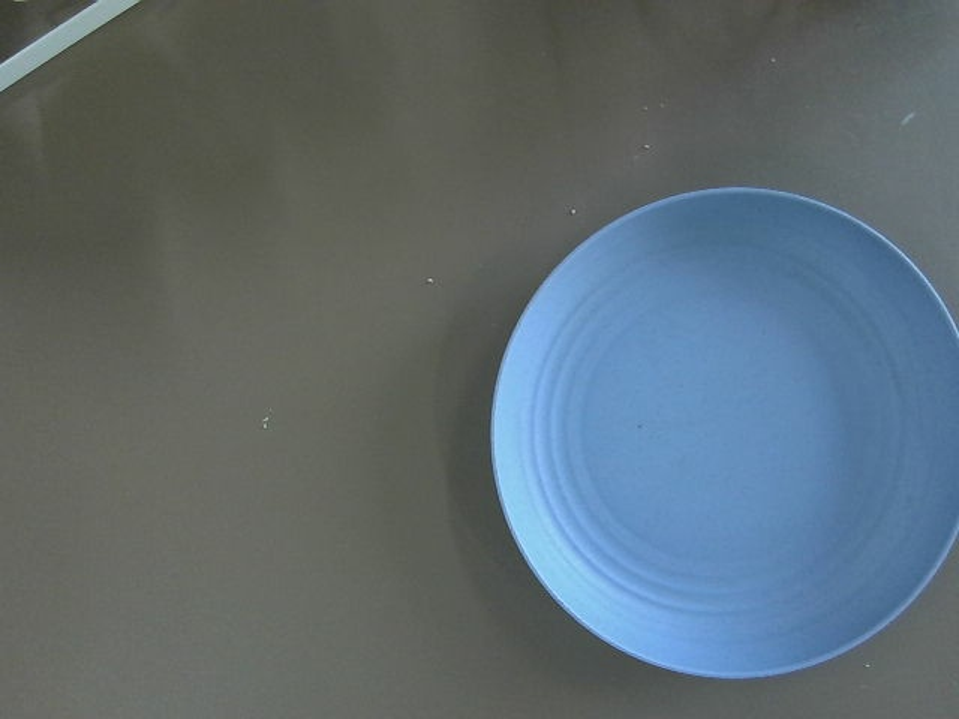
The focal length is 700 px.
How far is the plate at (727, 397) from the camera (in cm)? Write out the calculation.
True size ≈ 22.5 cm
Edges: (725, 189), (725, 676)
Size in pixels = 676 - 189 = 487 px
Distance from the camera = focal length · true size / size in pixels = 700 · 22.5 / 487 = 32.3 cm
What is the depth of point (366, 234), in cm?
34.5
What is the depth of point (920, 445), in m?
0.330
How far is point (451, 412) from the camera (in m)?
0.345
